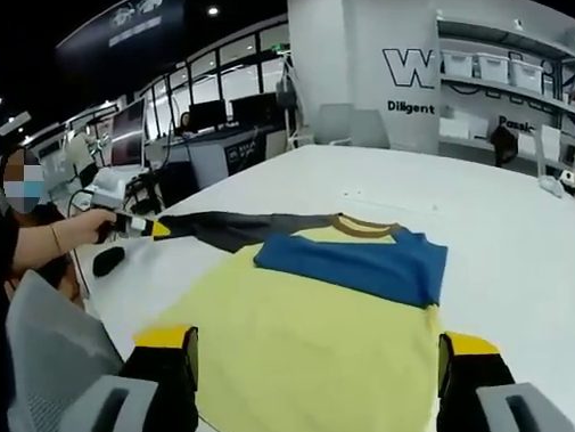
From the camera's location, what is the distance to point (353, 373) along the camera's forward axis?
0.646 feet

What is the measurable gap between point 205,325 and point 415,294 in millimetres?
277

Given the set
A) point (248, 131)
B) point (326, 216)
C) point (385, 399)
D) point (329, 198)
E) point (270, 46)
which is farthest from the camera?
point (270, 46)

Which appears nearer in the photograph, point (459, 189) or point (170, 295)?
point (170, 295)

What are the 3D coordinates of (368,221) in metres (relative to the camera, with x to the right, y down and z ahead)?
(0.157, 0.011, 0.449)

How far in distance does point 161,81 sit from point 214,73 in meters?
2.189

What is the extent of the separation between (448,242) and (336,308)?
0.239 meters

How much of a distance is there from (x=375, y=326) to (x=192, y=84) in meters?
5.900

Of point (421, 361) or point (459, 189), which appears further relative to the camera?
point (459, 189)

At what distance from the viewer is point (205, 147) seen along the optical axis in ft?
7.426

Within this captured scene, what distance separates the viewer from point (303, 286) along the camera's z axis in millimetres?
323

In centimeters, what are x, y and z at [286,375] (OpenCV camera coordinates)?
(-0.5, 16.3, 20.8)

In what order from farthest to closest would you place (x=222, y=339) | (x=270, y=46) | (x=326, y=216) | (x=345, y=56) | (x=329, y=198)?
(x=270, y=46), (x=345, y=56), (x=329, y=198), (x=326, y=216), (x=222, y=339)

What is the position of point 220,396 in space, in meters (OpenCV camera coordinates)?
(-0.076, 0.184, 0.190)

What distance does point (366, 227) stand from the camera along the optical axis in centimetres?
42.2

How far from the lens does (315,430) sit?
14.9cm

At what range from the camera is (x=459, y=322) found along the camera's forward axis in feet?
0.701

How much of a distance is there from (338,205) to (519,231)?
42.0 centimetres

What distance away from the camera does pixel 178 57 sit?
420.9cm

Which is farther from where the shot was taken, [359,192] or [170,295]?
[359,192]

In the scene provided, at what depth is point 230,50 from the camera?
3.730 m

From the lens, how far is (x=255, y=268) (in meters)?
0.374

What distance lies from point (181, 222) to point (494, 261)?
65.7 cm
